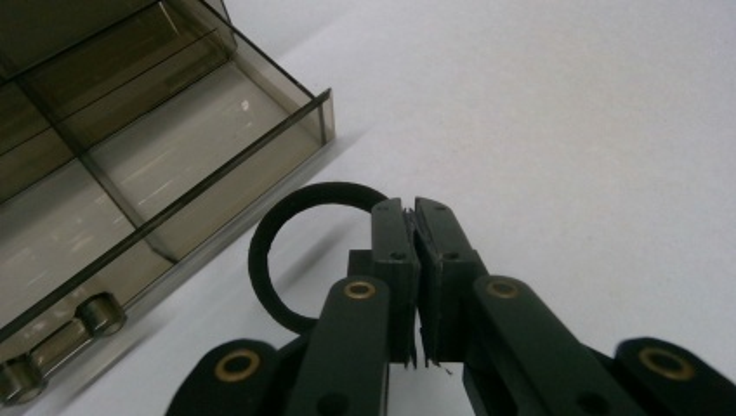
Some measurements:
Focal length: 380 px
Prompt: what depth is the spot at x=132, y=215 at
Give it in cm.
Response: 14.2 cm.

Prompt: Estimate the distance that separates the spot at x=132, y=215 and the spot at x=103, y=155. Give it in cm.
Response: 3.3 cm.

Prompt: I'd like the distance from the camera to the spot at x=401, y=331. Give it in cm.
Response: 7.5 cm.

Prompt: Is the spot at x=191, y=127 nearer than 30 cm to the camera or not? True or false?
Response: True.

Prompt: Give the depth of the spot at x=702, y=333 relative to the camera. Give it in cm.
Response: 13.0 cm.

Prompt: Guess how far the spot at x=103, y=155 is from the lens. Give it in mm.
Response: 153 mm.

